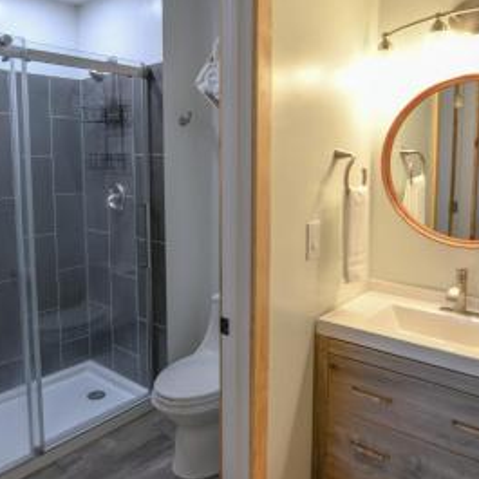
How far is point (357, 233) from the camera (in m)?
1.88
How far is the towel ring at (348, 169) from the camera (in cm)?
188.0
